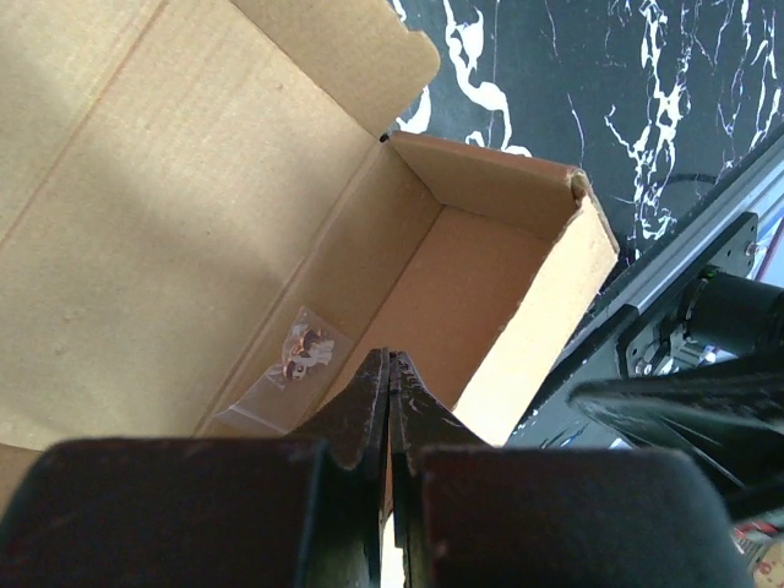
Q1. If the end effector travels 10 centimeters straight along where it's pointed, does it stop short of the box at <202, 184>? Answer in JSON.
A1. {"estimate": false}

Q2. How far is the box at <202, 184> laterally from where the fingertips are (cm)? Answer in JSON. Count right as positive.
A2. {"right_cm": -6.8}

